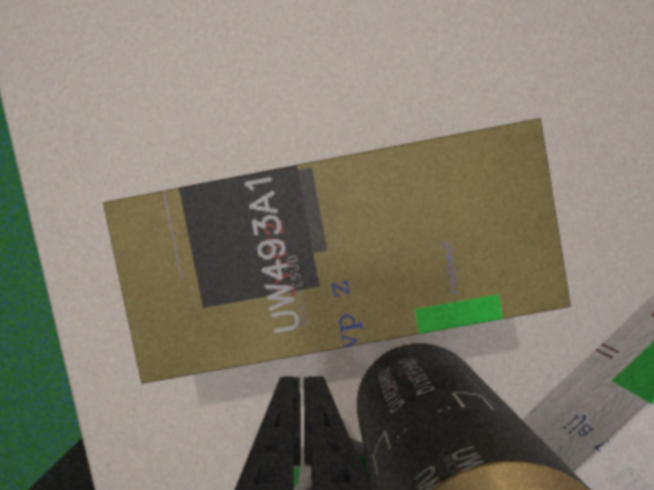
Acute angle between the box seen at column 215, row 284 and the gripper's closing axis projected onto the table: 10°
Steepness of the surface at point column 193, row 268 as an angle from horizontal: 0°
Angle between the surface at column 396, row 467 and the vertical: 0°
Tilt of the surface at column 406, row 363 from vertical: 0°
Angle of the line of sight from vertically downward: 5°
